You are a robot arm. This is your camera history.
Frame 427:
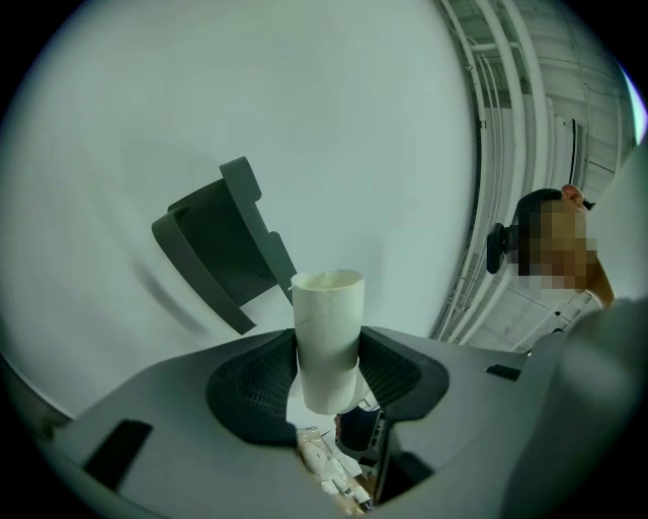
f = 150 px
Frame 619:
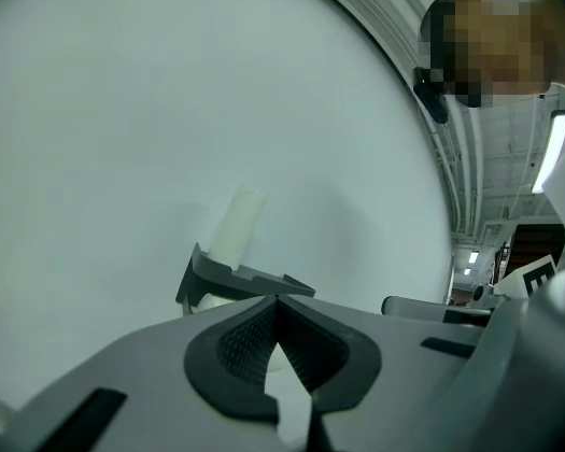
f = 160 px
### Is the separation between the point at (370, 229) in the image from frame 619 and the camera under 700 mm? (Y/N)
Y.

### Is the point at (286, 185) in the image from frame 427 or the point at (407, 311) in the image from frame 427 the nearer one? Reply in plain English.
Of the point at (286, 185) in the image from frame 427 and the point at (407, 311) in the image from frame 427, nearest the camera position is the point at (286, 185) in the image from frame 427.

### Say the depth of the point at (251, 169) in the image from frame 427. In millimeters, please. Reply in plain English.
The picture puts the point at (251, 169) in the image from frame 427 at a depth of 160 mm.

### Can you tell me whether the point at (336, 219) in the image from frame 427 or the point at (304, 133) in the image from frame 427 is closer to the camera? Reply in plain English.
Between the point at (336, 219) in the image from frame 427 and the point at (304, 133) in the image from frame 427, the one more in the foreground is the point at (304, 133) in the image from frame 427.

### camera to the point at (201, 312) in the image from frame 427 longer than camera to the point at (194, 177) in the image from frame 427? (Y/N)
Y.

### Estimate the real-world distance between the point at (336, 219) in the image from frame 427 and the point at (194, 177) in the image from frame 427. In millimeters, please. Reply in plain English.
The point at (194, 177) in the image from frame 427 lies at a distance from the point at (336, 219) in the image from frame 427 of about 210 mm.

